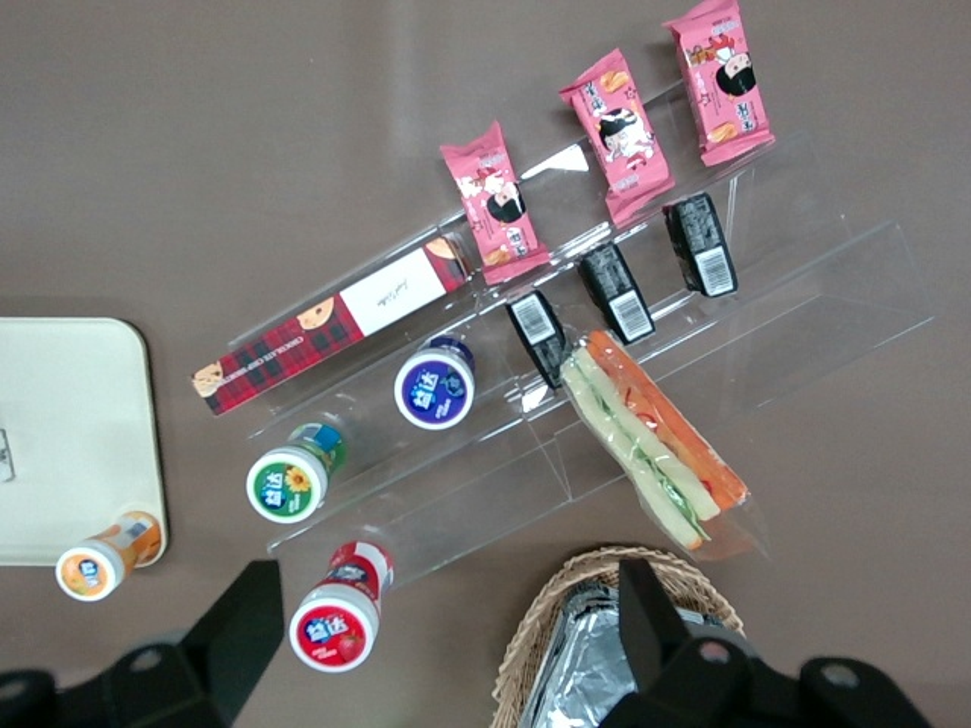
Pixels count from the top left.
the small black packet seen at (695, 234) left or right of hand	Right
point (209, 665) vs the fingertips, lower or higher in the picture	Lower
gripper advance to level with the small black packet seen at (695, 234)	11 inches
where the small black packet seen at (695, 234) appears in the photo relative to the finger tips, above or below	Above
